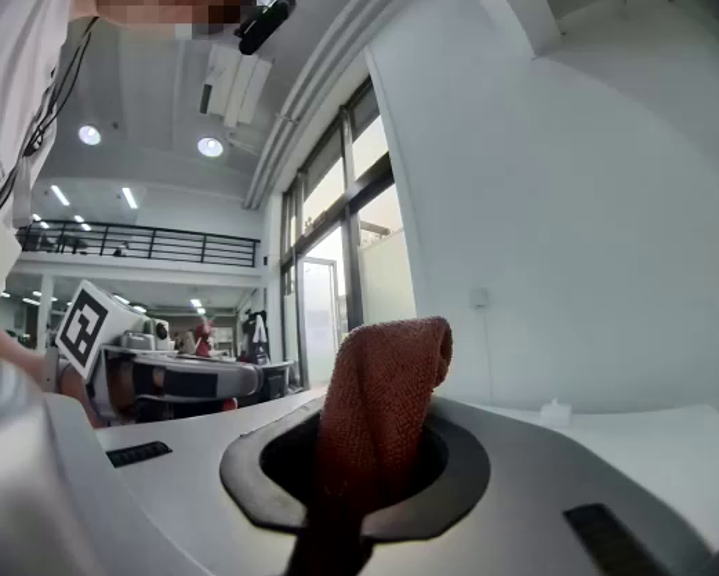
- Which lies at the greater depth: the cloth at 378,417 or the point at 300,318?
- I think the point at 300,318.
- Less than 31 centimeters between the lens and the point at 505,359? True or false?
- false
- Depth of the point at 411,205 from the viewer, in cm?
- Looks like 119.7 centimeters.
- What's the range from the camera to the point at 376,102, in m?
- Its depth is about 2.252 meters.
